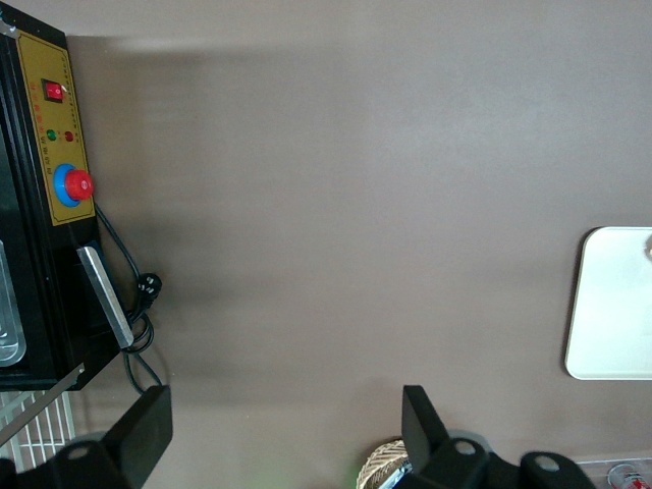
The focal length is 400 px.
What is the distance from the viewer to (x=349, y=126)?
556 mm

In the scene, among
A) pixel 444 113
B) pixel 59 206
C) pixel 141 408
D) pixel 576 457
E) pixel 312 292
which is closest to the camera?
pixel 141 408

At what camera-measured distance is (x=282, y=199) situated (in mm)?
578

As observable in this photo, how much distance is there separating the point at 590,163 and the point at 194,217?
58.3cm

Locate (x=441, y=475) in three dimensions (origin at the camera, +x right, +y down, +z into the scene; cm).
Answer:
(2.5, 5.0, 8.7)

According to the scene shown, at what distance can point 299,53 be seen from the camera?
0.533 metres

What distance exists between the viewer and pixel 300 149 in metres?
0.562

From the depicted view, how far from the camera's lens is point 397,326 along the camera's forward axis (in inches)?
24.77

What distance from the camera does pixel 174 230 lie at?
0.587 m

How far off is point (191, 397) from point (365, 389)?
291 millimetres

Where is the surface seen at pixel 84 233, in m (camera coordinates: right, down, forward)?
(-0.332, -0.022, 0.533)

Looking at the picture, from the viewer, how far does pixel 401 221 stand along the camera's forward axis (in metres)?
0.587

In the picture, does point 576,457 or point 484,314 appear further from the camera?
point 576,457

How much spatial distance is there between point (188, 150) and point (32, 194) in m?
0.197

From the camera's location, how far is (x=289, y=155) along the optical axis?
1.851ft

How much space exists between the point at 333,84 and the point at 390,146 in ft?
0.381

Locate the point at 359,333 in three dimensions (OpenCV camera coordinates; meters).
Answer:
(0.048, 0.134, 0.633)

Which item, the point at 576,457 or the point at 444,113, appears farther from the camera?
the point at 576,457

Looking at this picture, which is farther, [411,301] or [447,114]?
[411,301]

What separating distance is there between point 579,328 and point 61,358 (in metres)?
0.738

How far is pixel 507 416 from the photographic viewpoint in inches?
26.40

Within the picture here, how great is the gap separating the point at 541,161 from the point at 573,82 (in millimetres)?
112

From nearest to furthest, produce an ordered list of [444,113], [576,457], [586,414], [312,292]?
[444,113], [312,292], [586,414], [576,457]
